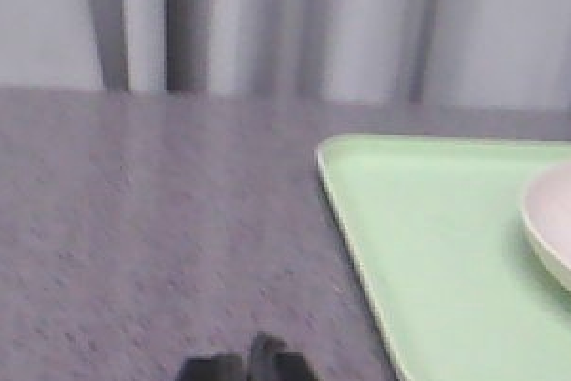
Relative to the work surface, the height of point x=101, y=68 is 1.6 cm.
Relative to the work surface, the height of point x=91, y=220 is 0.0 cm.
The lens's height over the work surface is 23.3 cm.
